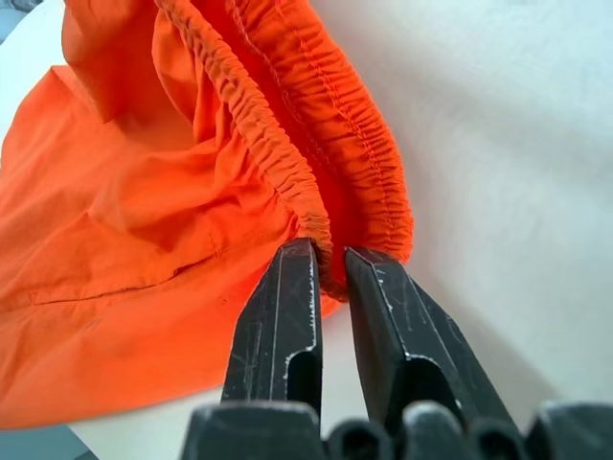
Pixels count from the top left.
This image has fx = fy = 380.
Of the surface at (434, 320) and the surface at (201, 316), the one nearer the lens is the surface at (434, 320).
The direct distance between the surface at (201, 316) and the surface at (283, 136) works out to 9.8 cm.
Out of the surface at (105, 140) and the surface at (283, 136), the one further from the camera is the surface at (105, 140).
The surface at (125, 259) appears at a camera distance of 19.3 cm.
